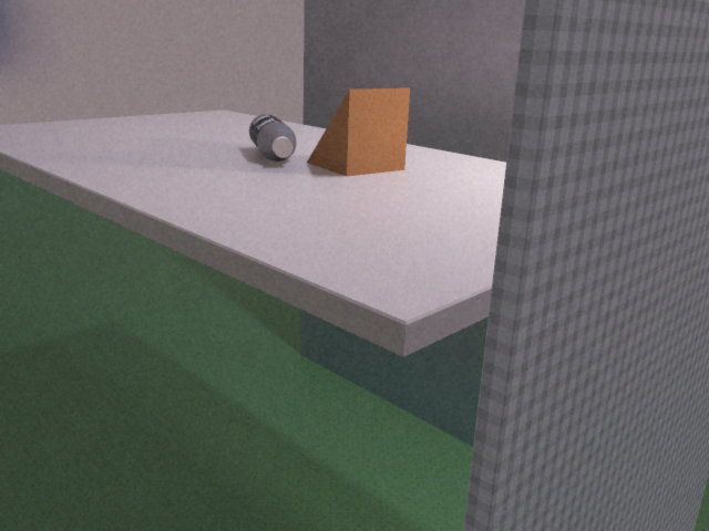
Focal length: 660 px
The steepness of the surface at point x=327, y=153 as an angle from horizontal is 90°.
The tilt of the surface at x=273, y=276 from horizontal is 89°.
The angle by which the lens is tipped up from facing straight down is 70°.
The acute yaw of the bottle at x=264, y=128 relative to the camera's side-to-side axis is 74°.
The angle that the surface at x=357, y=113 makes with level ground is 90°.
